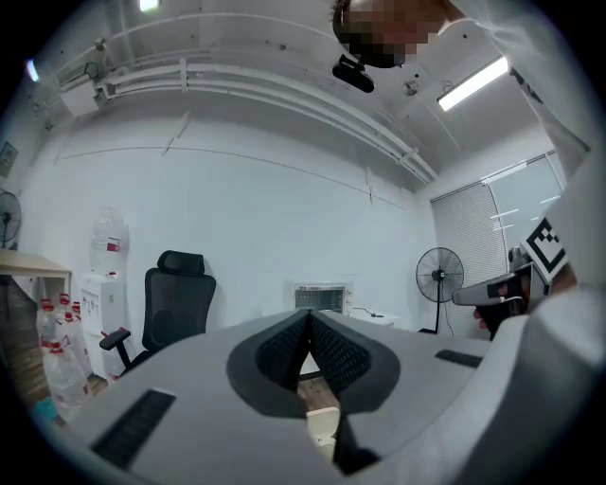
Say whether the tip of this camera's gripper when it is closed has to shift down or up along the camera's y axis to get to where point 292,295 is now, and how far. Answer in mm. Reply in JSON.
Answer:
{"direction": "down", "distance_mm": 247}

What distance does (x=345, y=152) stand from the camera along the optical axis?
6.047 feet

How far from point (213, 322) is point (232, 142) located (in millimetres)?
1705

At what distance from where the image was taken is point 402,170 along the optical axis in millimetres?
2462

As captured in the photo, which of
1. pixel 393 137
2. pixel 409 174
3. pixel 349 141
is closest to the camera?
pixel 393 137

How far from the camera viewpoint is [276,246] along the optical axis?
121.6 centimetres

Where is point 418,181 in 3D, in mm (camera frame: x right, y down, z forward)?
(2238, -1168, 2264)

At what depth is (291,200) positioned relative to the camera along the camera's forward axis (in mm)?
1348

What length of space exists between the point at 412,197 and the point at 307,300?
2852 millimetres

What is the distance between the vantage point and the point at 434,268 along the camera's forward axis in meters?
1.619

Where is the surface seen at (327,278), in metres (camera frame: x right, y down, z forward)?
(0.208, 0.373, 1.341)

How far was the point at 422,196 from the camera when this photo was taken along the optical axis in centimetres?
218.6

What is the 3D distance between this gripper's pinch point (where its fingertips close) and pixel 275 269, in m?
1.113

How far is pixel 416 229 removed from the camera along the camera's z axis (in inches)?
84.96

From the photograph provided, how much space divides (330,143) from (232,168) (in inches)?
54.46

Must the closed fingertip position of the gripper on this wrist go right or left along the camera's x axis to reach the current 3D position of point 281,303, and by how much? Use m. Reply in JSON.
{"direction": "left", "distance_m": 0.209}

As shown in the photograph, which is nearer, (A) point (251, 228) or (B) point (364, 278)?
(A) point (251, 228)

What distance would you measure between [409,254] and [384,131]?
178.3 centimetres

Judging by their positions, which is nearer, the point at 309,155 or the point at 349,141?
the point at 309,155

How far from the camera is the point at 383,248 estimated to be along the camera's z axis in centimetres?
171.7

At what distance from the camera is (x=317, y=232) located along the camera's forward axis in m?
1.394

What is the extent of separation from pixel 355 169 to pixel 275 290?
1.853m

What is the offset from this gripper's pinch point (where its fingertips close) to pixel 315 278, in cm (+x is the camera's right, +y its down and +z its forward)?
(8.7, 29.7, 119.0)

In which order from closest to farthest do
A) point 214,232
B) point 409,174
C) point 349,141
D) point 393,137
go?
point 214,232
point 393,137
point 349,141
point 409,174

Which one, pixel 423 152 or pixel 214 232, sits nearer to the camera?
pixel 214 232

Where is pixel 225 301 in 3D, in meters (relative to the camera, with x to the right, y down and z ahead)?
(-0.622, 0.480, 0.980)

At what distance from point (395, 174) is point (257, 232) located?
2.625 meters
